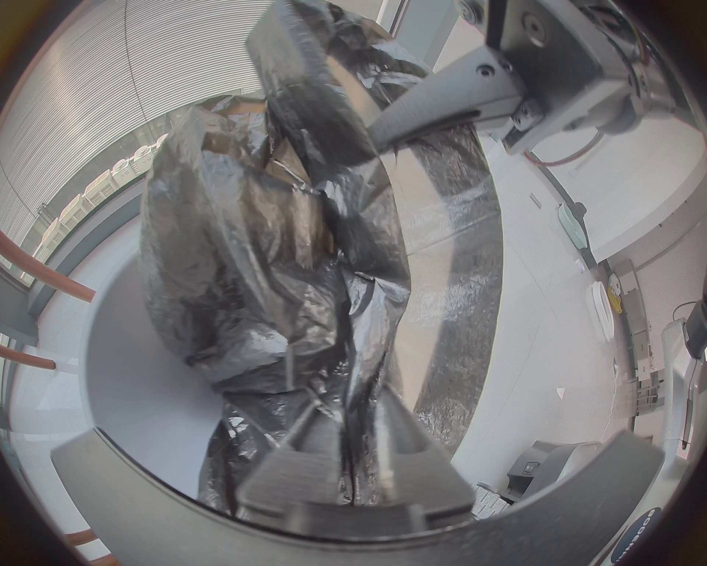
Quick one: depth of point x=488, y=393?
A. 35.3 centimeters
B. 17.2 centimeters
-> A. 35.3 centimeters
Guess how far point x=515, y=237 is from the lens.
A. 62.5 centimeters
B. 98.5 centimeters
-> A. 62.5 centimeters
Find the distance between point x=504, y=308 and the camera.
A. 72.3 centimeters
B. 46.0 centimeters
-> B. 46.0 centimeters
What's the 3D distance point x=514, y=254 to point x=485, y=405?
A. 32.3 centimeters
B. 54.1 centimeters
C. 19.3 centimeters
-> B. 54.1 centimeters
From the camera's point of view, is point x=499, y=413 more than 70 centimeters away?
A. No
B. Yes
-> A. No
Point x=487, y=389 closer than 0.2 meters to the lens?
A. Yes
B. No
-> B. No
